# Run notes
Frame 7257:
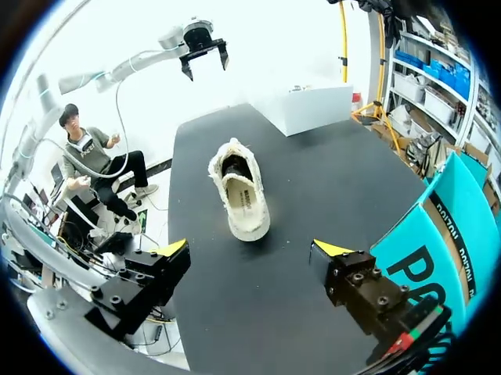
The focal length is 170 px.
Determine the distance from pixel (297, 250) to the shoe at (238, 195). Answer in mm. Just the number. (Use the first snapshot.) 156
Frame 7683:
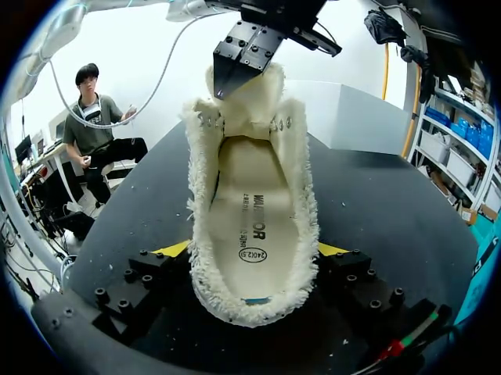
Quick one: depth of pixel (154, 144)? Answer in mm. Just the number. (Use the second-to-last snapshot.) 1534
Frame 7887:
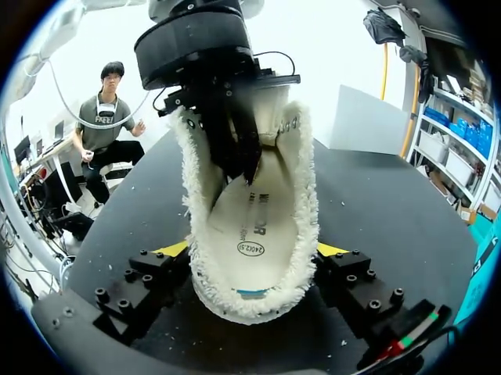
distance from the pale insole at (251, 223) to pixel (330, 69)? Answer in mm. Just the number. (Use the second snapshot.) 1637
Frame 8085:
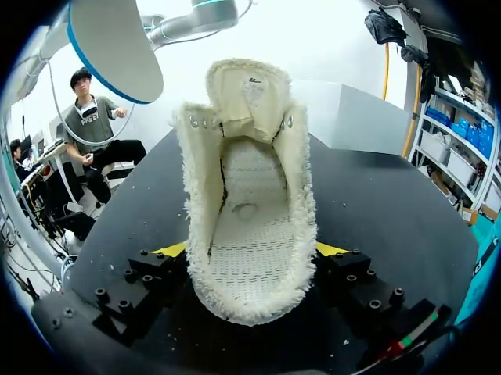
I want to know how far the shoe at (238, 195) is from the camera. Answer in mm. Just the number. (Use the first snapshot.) 329
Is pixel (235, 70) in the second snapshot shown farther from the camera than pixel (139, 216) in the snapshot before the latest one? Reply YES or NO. NO.
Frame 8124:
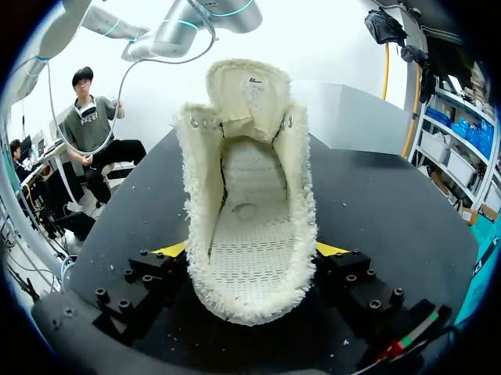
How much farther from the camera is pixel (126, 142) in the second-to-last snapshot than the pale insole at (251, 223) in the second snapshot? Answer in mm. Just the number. 921
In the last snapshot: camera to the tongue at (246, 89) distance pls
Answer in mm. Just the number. 145
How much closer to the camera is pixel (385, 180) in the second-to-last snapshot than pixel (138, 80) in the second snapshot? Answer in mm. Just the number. 815
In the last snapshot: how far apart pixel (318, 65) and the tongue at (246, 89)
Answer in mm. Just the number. 1493
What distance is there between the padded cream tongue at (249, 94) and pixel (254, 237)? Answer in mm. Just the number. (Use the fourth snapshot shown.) 137
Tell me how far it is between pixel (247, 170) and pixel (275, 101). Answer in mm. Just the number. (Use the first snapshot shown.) 265
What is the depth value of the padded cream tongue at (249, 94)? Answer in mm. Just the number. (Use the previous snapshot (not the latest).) 150
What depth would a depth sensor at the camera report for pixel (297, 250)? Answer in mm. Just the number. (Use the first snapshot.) 264
